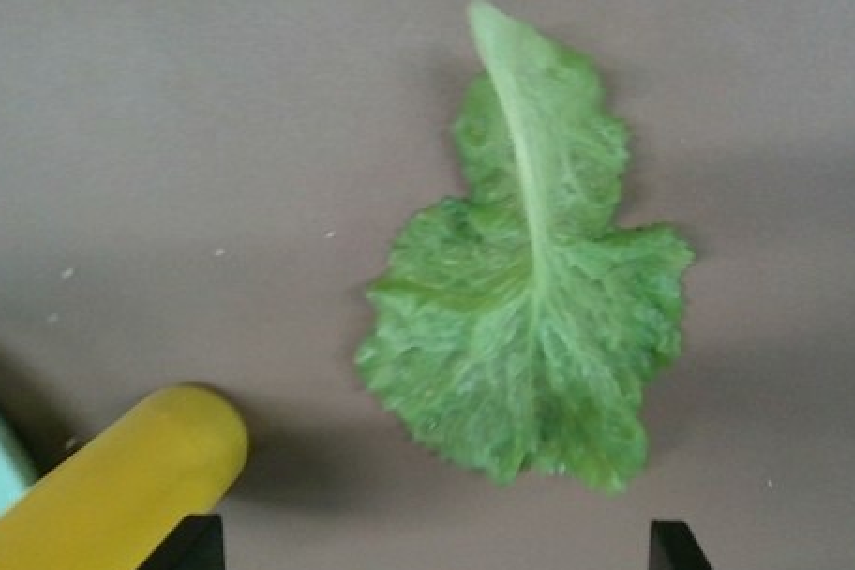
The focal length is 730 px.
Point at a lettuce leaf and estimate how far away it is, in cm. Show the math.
Position in the image: (529, 315)
Edges: (473, 468), (603, 106)
Apparent size = √((603 − 473)² + (468 − 106)²) = 385 px
Real size ≈ 14.3 cm
Depth = focal length × real size / apparent size = 730 × 14.3 / 385 = 27.1 cm
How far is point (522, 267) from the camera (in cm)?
25.5
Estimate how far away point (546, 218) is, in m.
0.243
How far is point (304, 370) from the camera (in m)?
0.282
